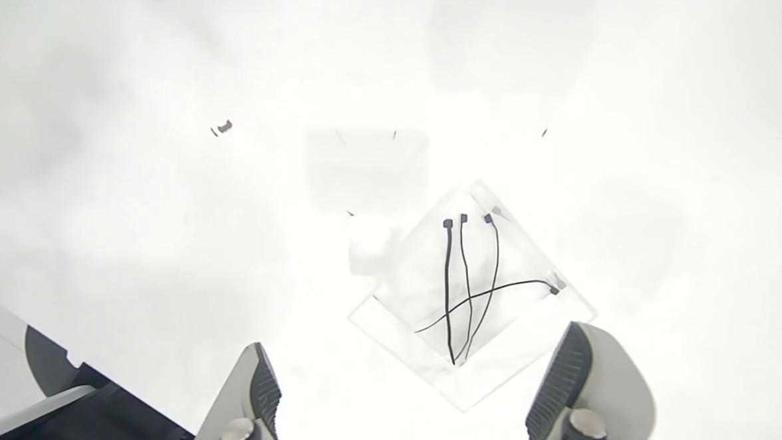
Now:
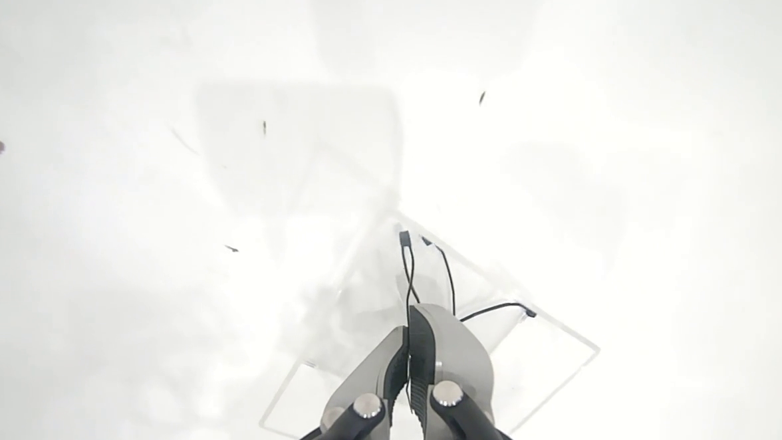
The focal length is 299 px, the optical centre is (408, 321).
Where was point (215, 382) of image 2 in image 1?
[307, 307]
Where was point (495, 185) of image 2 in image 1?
[542, 187]
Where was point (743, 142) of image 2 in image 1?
[736, 179]
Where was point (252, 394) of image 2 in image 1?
[330, 322]
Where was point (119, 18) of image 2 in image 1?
[323, 51]
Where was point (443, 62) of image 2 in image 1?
[519, 99]
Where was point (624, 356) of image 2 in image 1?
[628, 343]
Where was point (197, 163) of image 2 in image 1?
[343, 146]
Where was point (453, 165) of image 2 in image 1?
[514, 168]
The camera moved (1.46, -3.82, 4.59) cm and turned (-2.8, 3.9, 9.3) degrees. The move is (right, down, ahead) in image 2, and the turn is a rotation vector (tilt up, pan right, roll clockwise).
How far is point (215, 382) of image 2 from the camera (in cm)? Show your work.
Same point in image 1: (307, 307)
Lens distortion: small
Corrected for the turn = (307, 307) rotated by (2.8, -3.9, -9.3) degrees = (281, 310)
Shift in y = 310 − 382 = -72 px
Pixels from centre = 310 − 321 = -11 px
Depth = (focal length × move down − pixels from centre × move ahead) ÷ shift = (299 × (-3.82) − (-11) × 4.59) ÷ (-72) = (-1142.18 − (-50.49)) ÷ (-72) = -1091.69 ÷ (-72) = 15.2 cm
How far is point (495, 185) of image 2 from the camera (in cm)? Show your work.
Same point in image 1: (542, 187)
Lens distortion: small
Corrected for the turn = (542, 187) rotated by (2.8, -3.9, -9.3) degrees = (497, 154)
Shift in y = 154 − 185 = -31 px
Pixels from centre = 154 − 321 = -167 px
Depth = (focal length × move down − pixels from centre × move ahead) ÷ shift = (299 × (-3.82) − (-167) × 4.59) ÷ (-31) = (-1142.18 − (-766.53)) ÷ (-31) = -375.65 ÷ (-31) = 12.1 cm
